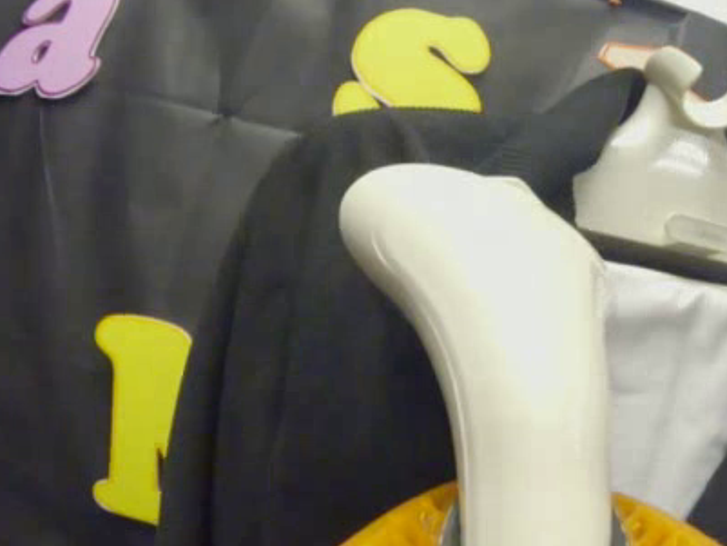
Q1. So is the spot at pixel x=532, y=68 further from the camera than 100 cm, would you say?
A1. no

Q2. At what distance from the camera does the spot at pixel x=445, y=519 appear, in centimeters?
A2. It's roughly 11.5 cm from the lens.

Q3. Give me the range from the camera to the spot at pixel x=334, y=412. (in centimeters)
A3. Its depth is about 22.7 cm.

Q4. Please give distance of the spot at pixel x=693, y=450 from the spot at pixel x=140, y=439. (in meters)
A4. That's roughly 0.680 m.

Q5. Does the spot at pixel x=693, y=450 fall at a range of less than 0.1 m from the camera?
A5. no

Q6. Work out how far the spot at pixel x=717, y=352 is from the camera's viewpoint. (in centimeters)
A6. Its depth is about 23.9 cm.

